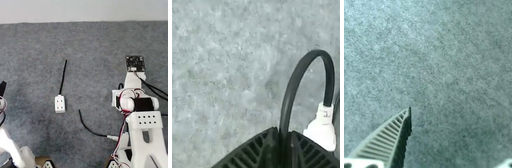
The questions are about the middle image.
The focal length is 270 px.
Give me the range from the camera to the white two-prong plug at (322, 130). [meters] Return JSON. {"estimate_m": 0.190}
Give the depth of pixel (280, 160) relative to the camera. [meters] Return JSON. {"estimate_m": 0.127}
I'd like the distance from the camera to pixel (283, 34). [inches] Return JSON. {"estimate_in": 8.5}
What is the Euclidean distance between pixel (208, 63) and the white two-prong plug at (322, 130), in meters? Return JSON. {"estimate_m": 0.105}
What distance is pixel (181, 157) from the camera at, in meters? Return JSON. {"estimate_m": 0.227}
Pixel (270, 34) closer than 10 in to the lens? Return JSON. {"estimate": true}
